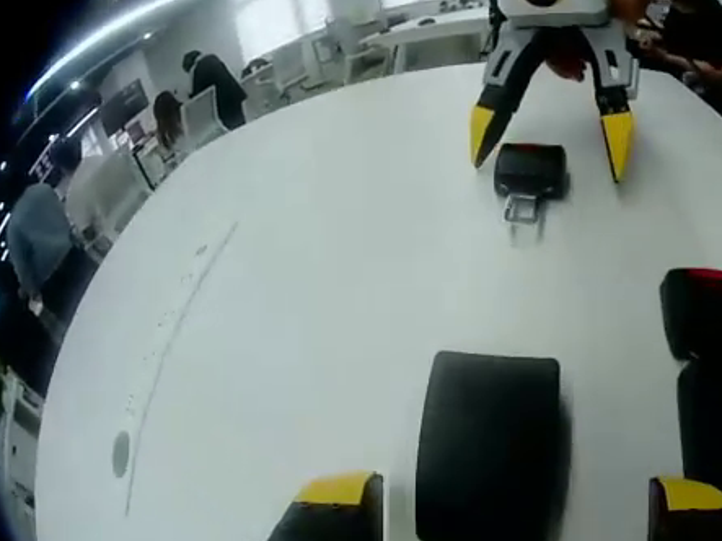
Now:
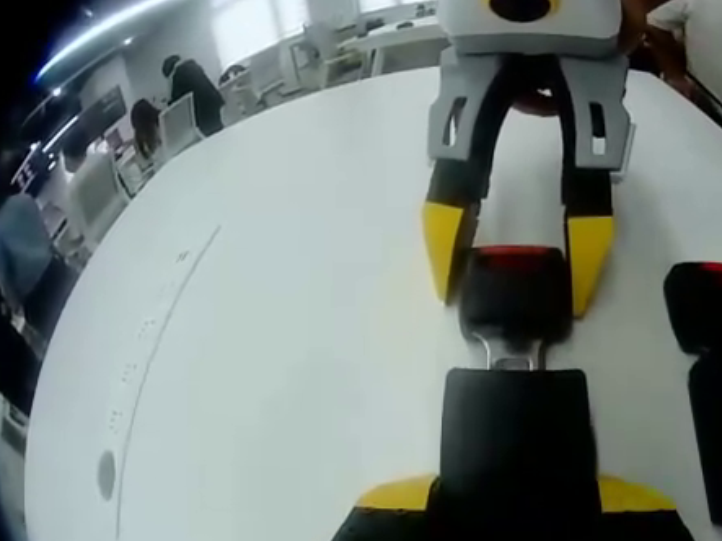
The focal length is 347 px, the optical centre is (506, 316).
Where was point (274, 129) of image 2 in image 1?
[294, 126]
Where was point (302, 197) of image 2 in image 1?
[318, 195]
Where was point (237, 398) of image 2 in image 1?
[248, 384]
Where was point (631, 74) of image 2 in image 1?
[649, 74]
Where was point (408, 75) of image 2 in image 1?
[433, 72]
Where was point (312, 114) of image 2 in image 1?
[331, 112]
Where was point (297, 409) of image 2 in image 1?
[302, 397]
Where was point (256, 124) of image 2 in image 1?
[279, 118]
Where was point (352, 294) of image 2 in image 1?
[360, 290]
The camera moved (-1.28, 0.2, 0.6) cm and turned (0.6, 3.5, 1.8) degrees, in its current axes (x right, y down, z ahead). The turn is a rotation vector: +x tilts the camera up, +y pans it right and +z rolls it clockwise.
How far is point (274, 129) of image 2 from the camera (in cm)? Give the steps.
Same point in image 1: (294, 126)
Lens distortion: too large to triangulate
Depth by eye ≈ 39.6 cm
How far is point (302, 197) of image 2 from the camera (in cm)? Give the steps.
Same point in image 1: (318, 195)
Lens distortion: too large to triangulate
Depth by eye ≈ 25.2 cm
